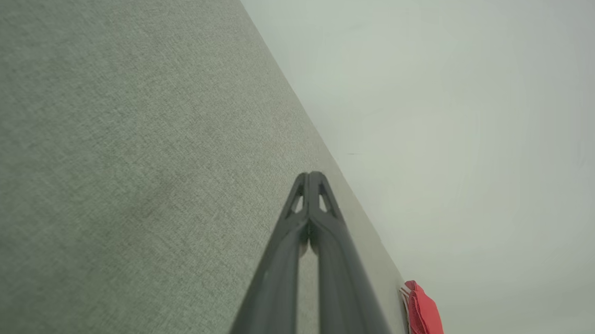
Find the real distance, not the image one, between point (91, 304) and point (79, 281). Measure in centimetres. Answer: ~1.2 centimeters
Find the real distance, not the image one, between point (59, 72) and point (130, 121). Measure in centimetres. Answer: ~4.3 centimeters
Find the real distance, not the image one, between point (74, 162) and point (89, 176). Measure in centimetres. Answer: ~1.0 centimeters
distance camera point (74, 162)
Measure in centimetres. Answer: ~13.2 centimeters
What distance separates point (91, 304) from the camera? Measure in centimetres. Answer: ~12.0 centimeters
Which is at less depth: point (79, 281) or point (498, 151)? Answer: point (79, 281)
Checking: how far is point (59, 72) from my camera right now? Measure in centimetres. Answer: ~14.0 centimeters
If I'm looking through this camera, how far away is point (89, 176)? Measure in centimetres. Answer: ~13.6 centimeters
